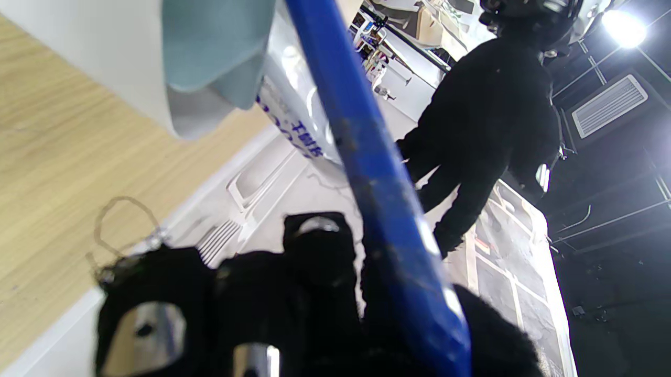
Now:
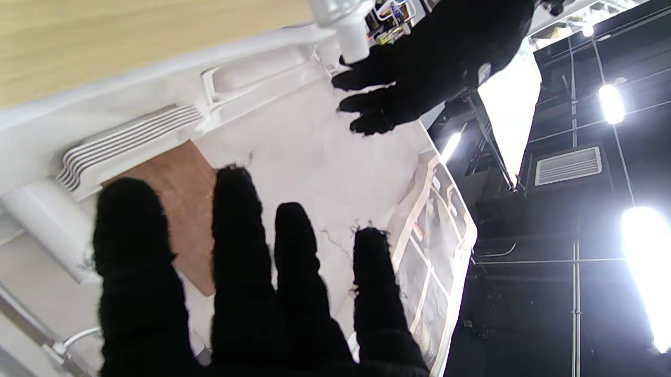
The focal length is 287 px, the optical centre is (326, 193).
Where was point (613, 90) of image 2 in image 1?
[616, 13]
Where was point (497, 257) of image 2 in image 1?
[576, 226]
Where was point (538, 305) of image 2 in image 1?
[650, 263]
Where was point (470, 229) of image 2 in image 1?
[535, 216]
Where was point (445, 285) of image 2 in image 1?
[537, 291]
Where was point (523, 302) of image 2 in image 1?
[631, 266]
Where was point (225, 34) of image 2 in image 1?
[235, 147]
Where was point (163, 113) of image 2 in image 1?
[207, 238]
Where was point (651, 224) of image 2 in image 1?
out of view
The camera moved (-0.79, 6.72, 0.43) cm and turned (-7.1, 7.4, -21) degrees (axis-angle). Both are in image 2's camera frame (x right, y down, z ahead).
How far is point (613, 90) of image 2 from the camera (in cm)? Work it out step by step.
Same point in image 1: (616, 13)
Lens distortion: too large to triangulate
Depth ≈ 355.8 cm
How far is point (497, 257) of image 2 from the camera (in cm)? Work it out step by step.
Same point in image 1: (576, 226)
Lens distortion: small
Corrected for the turn = (576, 226) rotated by (7.1, -7.4, 21) degrees = (495, 261)
Shift in y = 261 − 257 = 4 px, too small to triangulate
Depth ≈ 329.7 cm
